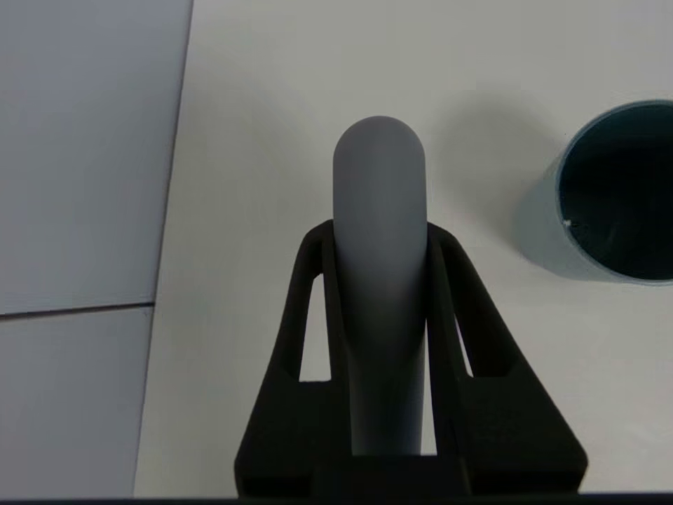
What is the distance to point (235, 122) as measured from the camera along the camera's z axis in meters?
0.329

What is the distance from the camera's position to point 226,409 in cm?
31.4

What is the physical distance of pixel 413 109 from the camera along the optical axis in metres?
0.301

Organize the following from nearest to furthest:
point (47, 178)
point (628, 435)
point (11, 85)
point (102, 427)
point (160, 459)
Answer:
1. point (11, 85)
2. point (47, 178)
3. point (628, 435)
4. point (102, 427)
5. point (160, 459)

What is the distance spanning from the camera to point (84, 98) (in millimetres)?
254

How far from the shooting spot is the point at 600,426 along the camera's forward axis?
26.0 centimetres

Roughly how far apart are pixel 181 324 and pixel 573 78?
309 mm

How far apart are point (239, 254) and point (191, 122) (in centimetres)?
10.7

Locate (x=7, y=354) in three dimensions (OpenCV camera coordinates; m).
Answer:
(-0.161, 0.050, 0.222)

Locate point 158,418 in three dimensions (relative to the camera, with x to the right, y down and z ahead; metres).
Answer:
(-0.128, 0.119, 0.326)

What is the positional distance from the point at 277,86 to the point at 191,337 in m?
0.189

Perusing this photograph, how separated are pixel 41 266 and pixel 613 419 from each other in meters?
0.329

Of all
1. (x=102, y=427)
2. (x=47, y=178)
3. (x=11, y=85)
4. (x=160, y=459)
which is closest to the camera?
(x=11, y=85)

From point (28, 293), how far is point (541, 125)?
1.004ft

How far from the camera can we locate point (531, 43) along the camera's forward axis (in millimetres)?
286

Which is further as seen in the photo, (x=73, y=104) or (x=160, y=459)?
(x=160, y=459)

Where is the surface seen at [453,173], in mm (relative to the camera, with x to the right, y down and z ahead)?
(76, -51, 291)

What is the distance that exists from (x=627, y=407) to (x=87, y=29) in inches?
14.72

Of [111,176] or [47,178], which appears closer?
[47,178]

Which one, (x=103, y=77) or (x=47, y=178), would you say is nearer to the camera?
(x=47, y=178)

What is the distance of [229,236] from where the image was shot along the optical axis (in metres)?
0.323

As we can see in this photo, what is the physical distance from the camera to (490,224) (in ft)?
0.930

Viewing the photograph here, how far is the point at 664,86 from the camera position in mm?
267
